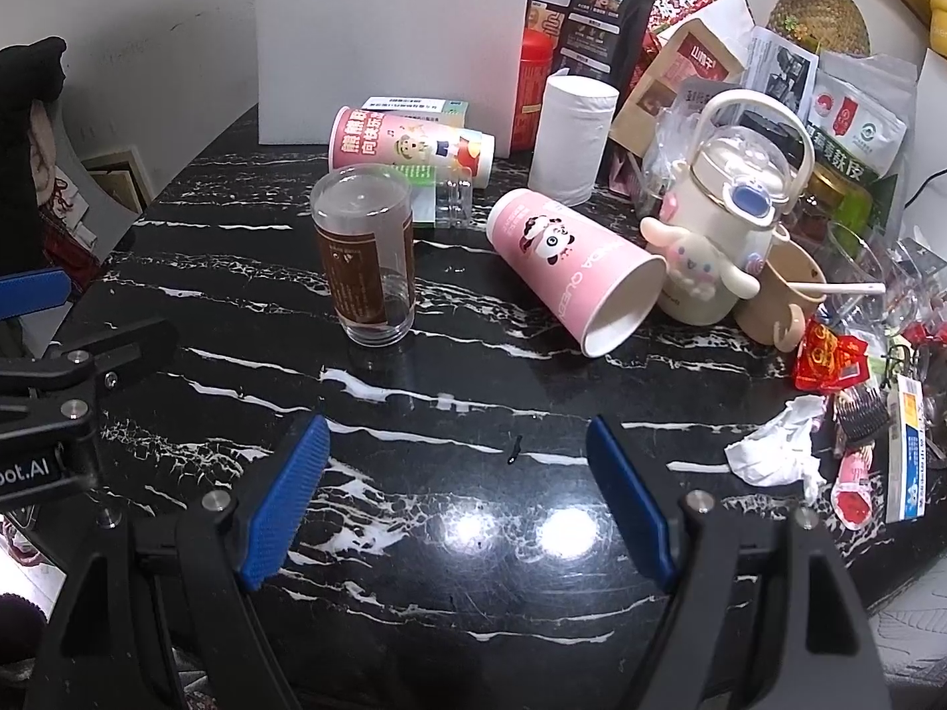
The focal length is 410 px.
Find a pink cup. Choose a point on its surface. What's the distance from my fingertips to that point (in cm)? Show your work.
Where the fingertips would meet: pixel (459, 418), depth ~ 12.9 cm
Pink cup: pixel (597, 283), depth ~ 24.9 cm
Ahead = object depth - fingertip depth = 24.9 - 12.9 = 12.0 cm
Right of the fingertips ~ 8.9 cm
Down from the fingertips ~ -5.1 cm
Total distance = sqrt(ahead**2 + right**2 + down**2) = sqrt(12.0**2 + 8.9**2 + (-5.1)**2) = 15.8 cm
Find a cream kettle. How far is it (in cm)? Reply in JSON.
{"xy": [715, 229], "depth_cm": 24.4}
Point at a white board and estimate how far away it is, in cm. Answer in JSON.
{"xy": [343, 34], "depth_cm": 39.7}
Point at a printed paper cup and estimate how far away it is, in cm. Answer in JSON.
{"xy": [361, 136], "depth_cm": 37.3}
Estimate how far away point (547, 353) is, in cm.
30.2
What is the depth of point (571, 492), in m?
0.23
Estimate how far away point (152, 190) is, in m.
0.84
